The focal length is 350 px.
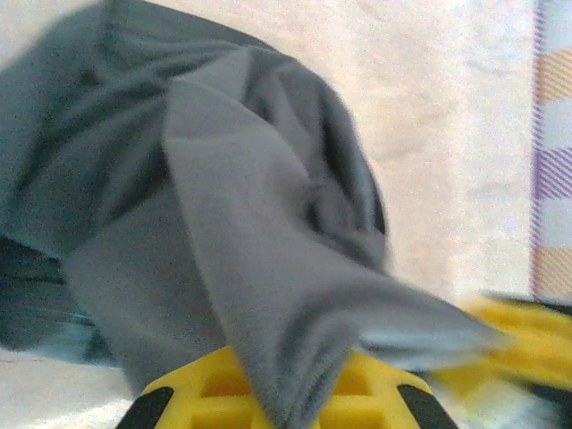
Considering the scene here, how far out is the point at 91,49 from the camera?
20.5 centimetres

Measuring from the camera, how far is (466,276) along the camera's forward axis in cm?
46.7

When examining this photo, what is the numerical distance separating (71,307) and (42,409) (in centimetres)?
6.5

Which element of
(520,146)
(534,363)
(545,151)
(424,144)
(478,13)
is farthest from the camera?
(545,151)

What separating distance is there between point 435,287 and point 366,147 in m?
0.199

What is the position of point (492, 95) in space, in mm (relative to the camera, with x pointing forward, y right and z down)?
(503, 307, -175)

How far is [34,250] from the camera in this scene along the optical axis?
186 mm

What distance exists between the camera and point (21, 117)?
0.593 feet

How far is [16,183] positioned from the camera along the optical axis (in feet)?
0.588

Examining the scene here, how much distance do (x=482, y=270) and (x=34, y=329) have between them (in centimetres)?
51.5

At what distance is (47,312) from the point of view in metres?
0.188

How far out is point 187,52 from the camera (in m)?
0.237

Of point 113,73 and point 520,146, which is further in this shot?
point 520,146

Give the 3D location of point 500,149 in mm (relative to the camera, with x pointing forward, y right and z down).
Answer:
(518, 328, -98)

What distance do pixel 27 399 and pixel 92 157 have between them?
0.467ft

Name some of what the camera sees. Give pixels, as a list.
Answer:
- t-shirt (268, 295)

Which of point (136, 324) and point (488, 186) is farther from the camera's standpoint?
point (488, 186)

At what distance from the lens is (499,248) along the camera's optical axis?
1.699 ft
